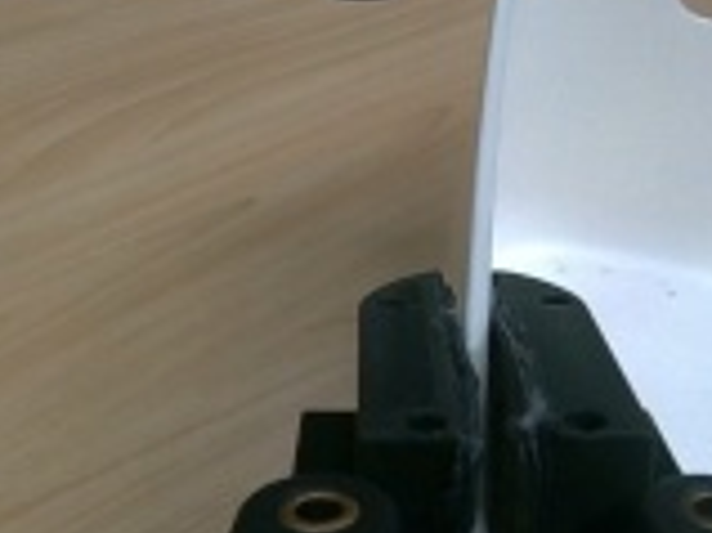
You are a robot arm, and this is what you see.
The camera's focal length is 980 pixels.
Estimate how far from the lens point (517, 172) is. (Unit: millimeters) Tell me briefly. From the viewpoint of this photo, point (517, 172) is 294 mm away.
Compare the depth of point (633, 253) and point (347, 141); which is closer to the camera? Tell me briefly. Of point (633, 253) and point (347, 141), the lower depth value goes to point (633, 253).
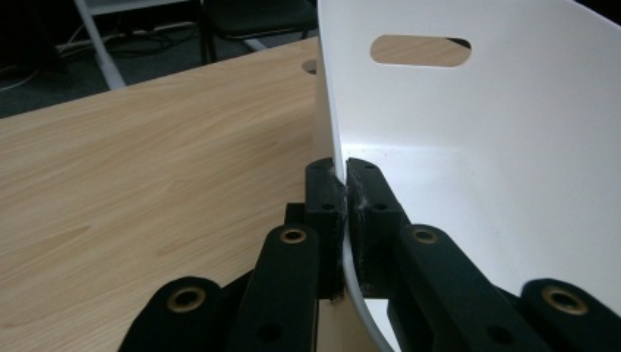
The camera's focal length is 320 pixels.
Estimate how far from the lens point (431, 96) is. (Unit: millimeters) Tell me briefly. From the viewpoint of this photo, point (431, 96) is 279 mm away.
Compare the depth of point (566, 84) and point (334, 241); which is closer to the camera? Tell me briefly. Of point (566, 84) and point (334, 241), the lower depth value goes to point (334, 241).
